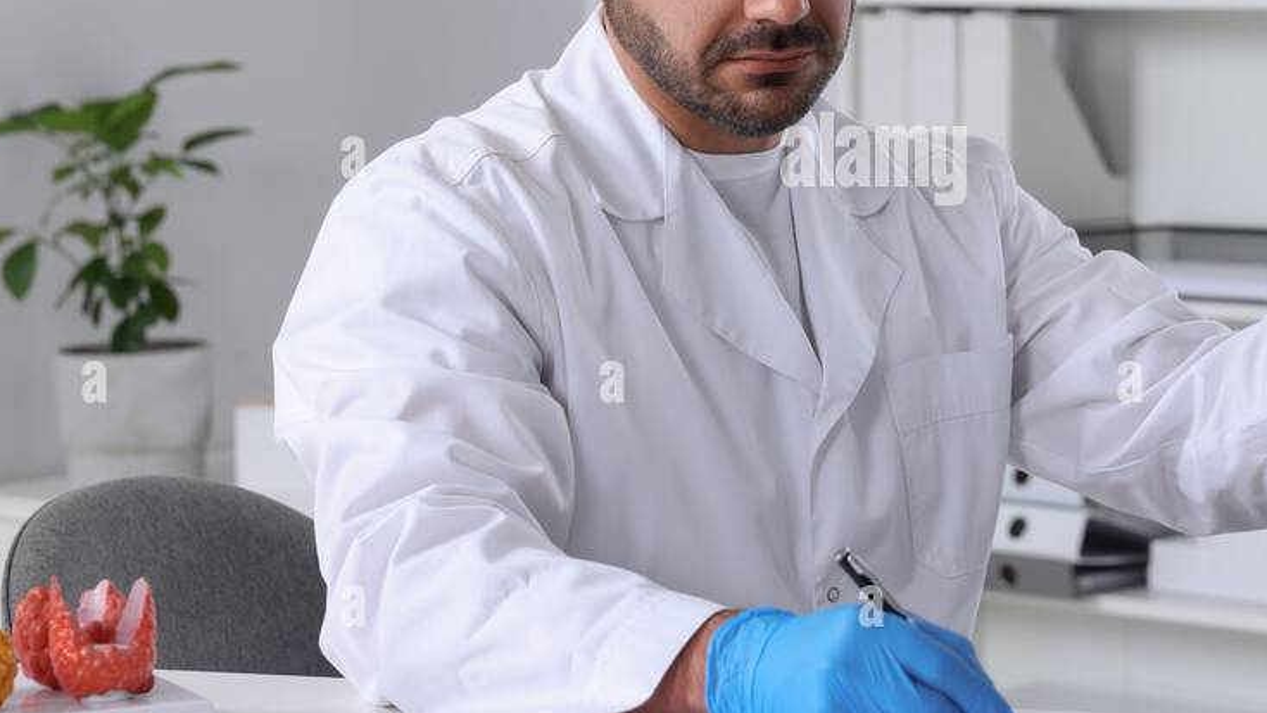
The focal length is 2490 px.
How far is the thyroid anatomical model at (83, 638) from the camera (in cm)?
137.4
